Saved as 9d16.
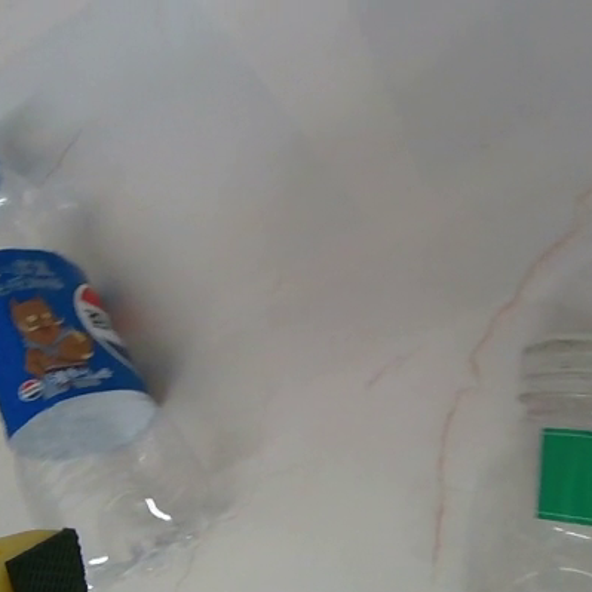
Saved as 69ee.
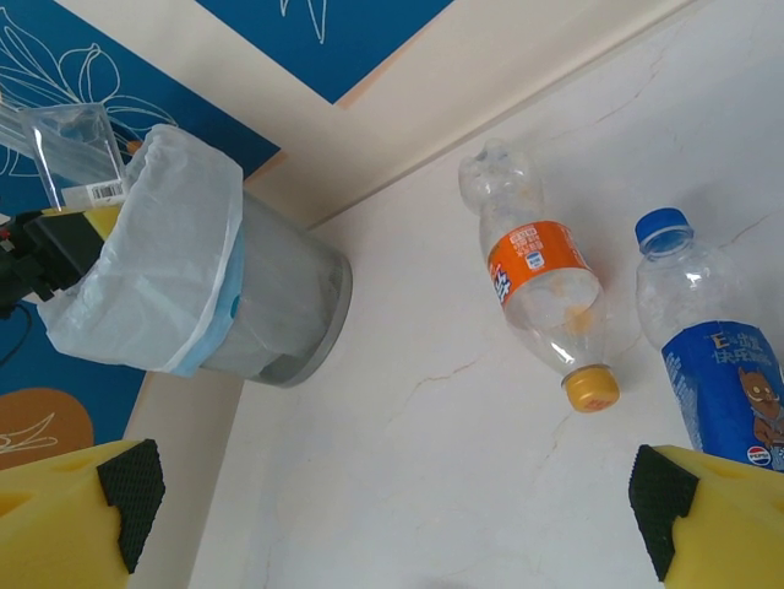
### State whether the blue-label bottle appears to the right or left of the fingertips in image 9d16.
left

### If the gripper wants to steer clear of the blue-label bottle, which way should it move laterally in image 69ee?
left

